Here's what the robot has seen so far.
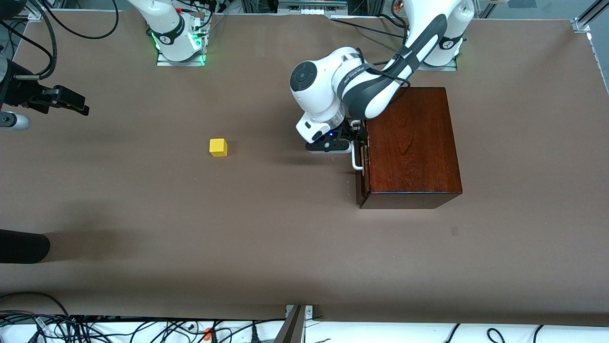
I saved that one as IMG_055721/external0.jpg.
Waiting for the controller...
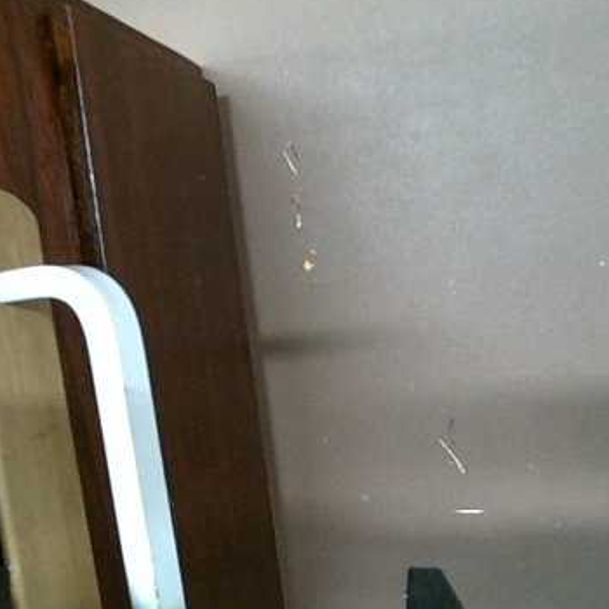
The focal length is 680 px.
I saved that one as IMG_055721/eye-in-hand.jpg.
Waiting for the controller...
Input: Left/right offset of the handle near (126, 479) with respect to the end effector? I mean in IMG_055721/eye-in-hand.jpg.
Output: 1.8 cm to the left.
